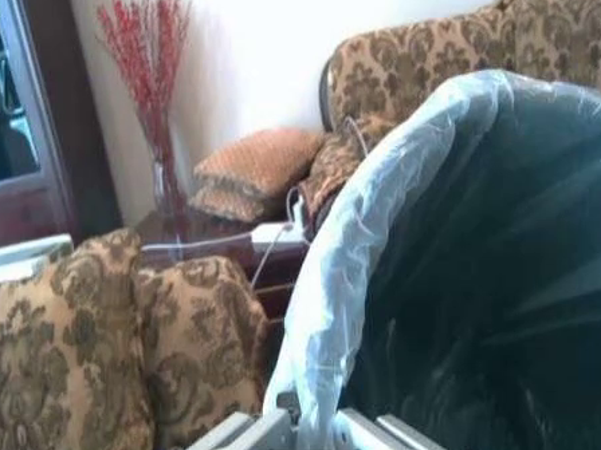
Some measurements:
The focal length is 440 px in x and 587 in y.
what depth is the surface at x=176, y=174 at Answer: It's 2002 mm away.
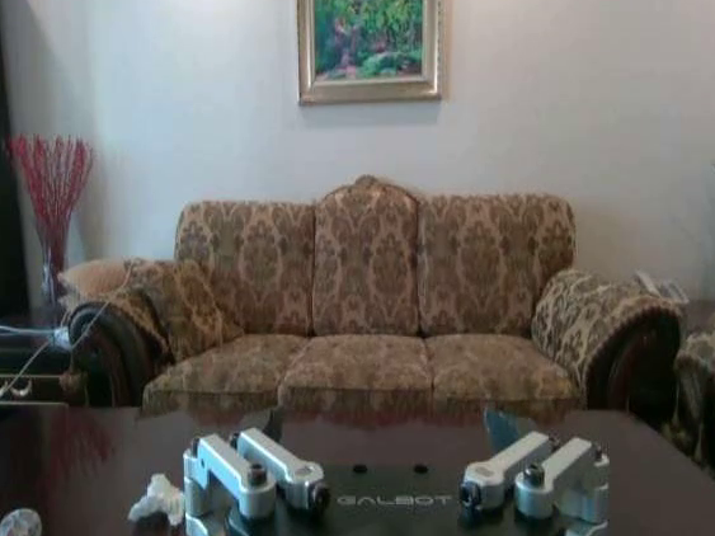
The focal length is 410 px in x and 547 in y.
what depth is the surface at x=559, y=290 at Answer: It's 1779 mm away.
